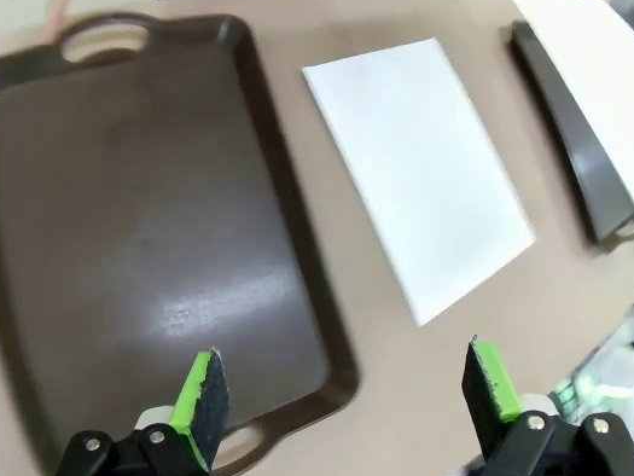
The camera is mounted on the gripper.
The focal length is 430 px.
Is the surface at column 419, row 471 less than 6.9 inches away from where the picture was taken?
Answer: no
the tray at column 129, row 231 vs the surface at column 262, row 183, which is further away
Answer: the surface at column 262, row 183
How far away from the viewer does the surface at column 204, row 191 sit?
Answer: 14.9 inches
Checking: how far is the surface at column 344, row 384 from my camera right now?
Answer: 14.9 inches
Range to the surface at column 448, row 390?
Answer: 17.5 inches
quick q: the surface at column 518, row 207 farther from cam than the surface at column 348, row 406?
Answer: yes
